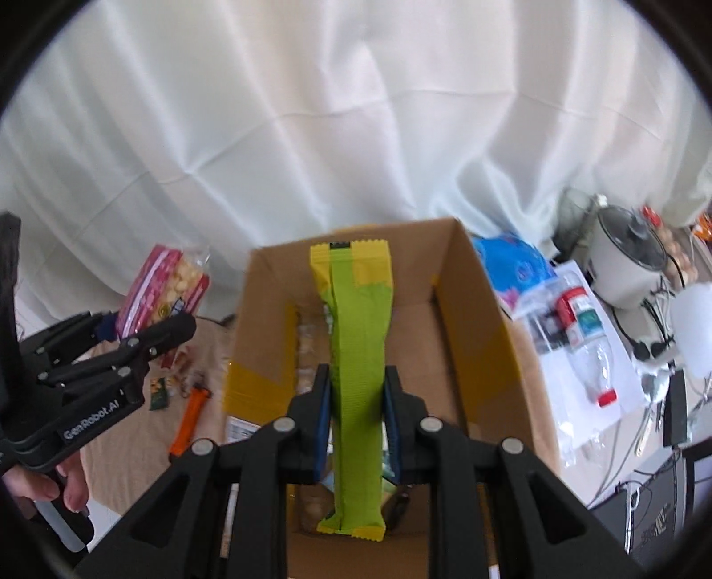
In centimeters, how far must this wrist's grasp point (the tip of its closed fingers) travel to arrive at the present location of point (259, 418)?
17.7

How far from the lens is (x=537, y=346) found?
343 mm

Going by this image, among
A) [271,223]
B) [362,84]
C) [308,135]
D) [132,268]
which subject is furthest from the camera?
[132,268]

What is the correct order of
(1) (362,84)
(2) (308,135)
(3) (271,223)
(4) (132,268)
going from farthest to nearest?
(4) (132,268) > (3) (271,223) > (2) (308,135) > (1) (362,84)

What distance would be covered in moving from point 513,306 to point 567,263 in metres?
0.190

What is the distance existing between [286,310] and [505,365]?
0.279 meters

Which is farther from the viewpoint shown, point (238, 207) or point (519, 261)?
point (519, 261)

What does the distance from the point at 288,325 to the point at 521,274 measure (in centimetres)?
33.3

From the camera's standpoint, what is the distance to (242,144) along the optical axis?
244 mm

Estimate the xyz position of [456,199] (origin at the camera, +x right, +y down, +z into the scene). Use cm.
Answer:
(16.0, -16.4, 39.5)

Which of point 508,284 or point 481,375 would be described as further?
point 508,284

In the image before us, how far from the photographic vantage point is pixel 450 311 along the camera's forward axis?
1.074 feet

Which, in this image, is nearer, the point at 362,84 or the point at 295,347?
the point at 362,84

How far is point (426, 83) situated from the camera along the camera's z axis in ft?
0.736

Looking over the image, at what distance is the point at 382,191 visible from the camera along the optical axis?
0.329 metres

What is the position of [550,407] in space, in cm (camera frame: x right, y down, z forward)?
(25.4, 13.8, 27.1)

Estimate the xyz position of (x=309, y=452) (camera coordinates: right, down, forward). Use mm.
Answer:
(-14, 45, 72)

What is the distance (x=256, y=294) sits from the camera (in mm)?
299

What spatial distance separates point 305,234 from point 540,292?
357 mm

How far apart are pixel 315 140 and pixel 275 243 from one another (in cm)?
14.5

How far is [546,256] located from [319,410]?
1.673 ft

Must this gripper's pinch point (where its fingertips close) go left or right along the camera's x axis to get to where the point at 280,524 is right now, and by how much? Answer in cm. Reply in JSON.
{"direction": "left", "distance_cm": 1.9}

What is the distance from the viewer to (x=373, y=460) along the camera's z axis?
10.2 centimetres

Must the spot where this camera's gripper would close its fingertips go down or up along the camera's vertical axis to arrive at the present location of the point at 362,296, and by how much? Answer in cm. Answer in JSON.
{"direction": "up", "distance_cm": 3.9}

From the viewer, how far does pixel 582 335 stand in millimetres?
288

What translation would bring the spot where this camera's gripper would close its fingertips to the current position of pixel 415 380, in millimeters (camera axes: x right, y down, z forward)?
(78, 68, 220)

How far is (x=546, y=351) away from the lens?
13.16 inches
